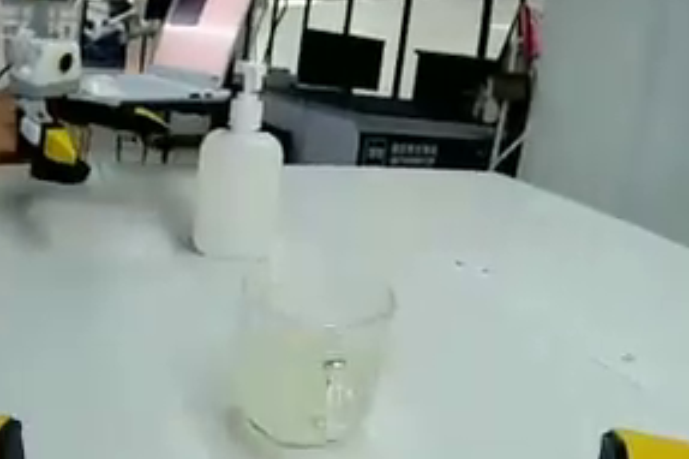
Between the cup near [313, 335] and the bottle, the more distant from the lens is the bottle.
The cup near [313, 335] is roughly 2.8 in across.
